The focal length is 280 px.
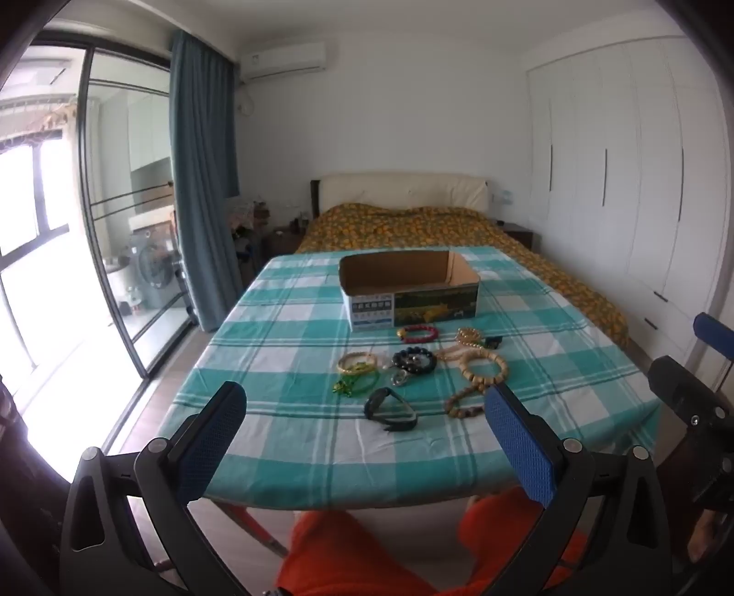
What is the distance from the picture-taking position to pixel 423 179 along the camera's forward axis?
2.480 m

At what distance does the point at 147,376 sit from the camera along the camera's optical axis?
1453 mm

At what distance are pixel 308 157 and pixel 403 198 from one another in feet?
3.368

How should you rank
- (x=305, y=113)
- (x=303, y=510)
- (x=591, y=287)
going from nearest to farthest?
(x=303, y=510), (x=591, y=287), (x=305, y=113)

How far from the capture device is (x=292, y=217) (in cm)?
277.1

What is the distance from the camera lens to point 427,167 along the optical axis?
2555mm

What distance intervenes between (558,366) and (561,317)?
20.5 cm

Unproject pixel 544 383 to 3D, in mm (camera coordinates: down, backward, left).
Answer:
(133, -394, -303)

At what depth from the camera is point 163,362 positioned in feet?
5.386

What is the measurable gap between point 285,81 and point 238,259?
6.074 ft

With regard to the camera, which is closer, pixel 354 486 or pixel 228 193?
pixel 354 486

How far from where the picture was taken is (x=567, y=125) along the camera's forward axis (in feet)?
5.745

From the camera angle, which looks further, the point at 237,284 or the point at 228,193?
the point at 228,193

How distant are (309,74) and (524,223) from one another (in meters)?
2.847

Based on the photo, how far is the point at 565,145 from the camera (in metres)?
1.874

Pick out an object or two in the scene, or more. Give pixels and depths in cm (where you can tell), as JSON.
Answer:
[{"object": "dark bead bracelet", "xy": [414, 360]}, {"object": "tan wooden bead bracelet", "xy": [487, 372]}, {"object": "glass sliding door", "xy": [123, 206]}, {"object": "teal checked cloth", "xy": [285, 330], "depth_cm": 58.7}, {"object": "open cardboard box", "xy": [408, 288]}, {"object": "red bead bracelet", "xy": [417, 333]}]

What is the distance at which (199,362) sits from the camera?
0.484m

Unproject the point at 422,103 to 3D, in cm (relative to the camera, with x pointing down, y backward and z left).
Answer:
(-198.3, -225.1, -57.8)
